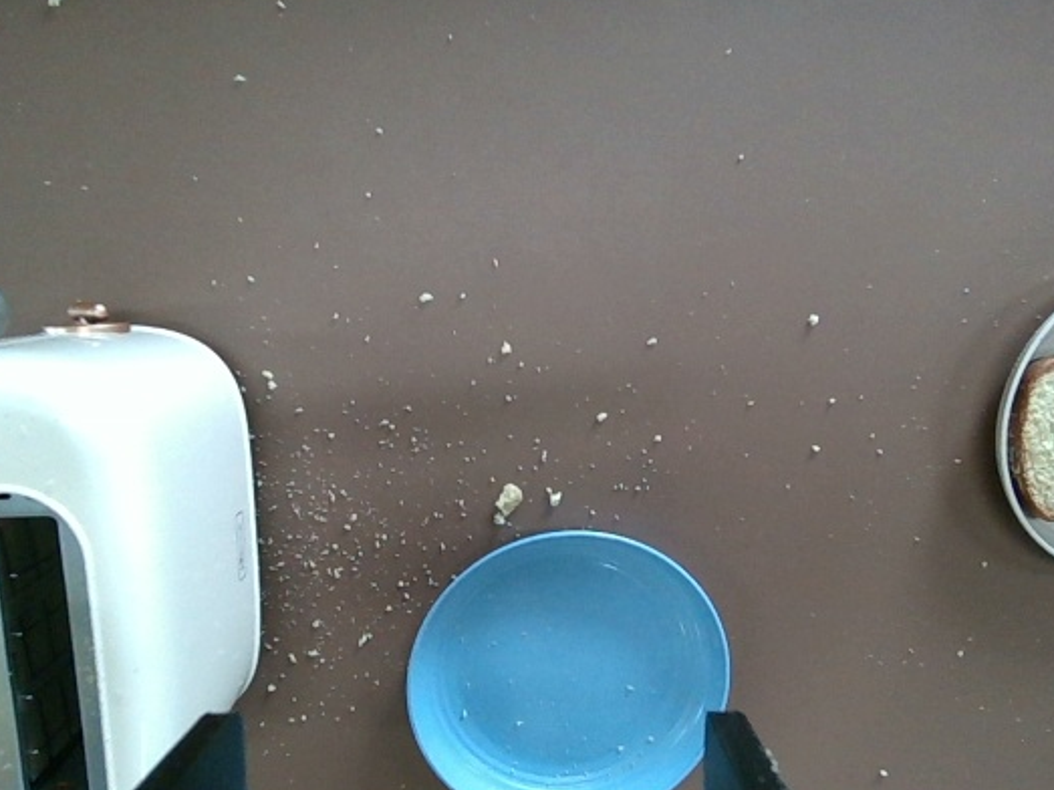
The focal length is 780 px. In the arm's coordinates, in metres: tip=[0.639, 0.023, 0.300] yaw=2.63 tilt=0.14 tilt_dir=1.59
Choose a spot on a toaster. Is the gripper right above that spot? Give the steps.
Toaster: at (99, 486)
Going straight down, the gripper lands at: (471, 432)
Error right in the picture ≈ -0.140 m
Error up in the picture ≈ 0.019 m (as if seen from straight overhead; perspective puts the point's pixel below the landing spot)
Picture right, in the arm's axes = (cos(yaw), sin(yaw)) = (cos(2.63), sin(2.63)) = (-0.872, 0.490)
Picture up, in the arm's axes = (-sin(yaw), cos(yaw)) = (-0.490, -0.872)
Move = error right * picture right + error up * picture up = -0.140 * (-0.872, 0.490) + 0.019 * (-0.490, -0.872) = (0.113, -0.085) m
Goal = tip + move = (0.639, 0.023) + (0.113, -0.085) = (0.752, -0.062) m
Distance to move = sqrt(0.113^2 + (-0.085)^2) = 0.141 m
Lined up (within 0.02 m)? 0.141 >= 0.02, so no
